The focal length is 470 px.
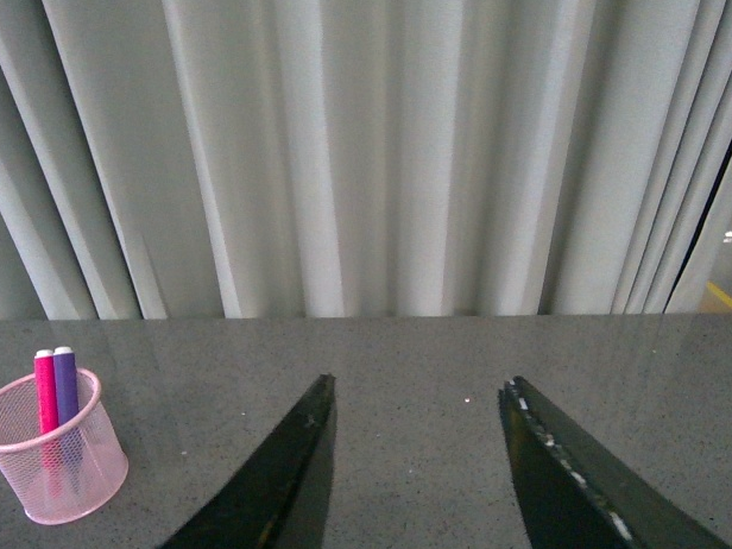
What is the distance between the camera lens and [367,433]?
0.463m

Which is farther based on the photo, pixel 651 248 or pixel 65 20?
pixel 651 248

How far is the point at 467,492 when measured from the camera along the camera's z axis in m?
0.399

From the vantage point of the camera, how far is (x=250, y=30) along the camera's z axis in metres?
0.534

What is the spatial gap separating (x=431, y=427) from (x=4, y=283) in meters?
0.621

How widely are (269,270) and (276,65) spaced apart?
27.1 centimetres

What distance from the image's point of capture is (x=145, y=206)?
0.594 m

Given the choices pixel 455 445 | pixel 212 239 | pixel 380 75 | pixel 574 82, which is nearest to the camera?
pixel 455 445

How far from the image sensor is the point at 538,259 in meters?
0.610

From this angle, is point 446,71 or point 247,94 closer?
point 446,71

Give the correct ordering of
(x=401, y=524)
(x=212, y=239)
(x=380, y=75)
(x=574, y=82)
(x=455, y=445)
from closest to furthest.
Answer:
(x=401, y=524) < (x=455, y=445) < (x=574, y=82) < (x=380, y=75) < (x=212, y=239)

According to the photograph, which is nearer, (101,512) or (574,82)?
(101,512)

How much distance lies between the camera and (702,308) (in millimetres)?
665

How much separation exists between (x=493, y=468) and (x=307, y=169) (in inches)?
15.15

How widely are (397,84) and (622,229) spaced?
322 millimetres

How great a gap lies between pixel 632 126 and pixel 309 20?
35.9cm

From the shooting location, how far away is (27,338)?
630mm

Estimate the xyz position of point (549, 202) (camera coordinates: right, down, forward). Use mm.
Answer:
(220, -86, 565)

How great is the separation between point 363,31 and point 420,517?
489 millimetres

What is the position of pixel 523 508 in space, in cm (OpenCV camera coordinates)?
(2.9, 4.2, 8.4)

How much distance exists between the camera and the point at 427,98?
1.720 feet

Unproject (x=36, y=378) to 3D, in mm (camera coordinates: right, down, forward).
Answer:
(-274, 86, 391)

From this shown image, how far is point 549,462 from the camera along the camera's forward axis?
76mm
